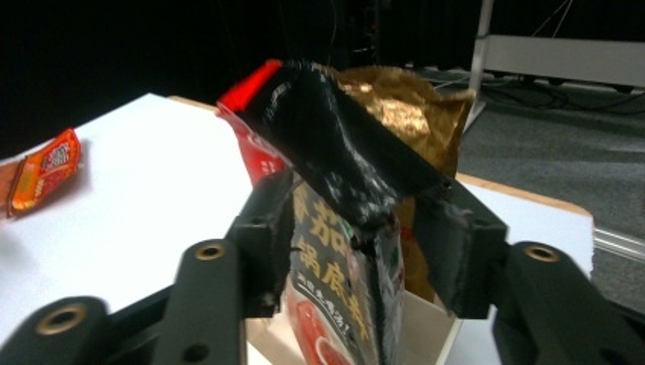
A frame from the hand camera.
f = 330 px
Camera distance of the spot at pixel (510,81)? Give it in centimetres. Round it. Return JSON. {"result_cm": 184}
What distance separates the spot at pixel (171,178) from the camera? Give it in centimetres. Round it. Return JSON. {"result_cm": 46}
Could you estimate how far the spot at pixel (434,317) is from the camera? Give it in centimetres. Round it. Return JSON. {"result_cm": 20}
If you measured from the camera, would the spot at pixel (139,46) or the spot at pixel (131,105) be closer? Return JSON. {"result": "spot at pixel (131,105)"}
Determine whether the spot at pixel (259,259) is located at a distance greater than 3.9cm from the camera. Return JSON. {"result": true}
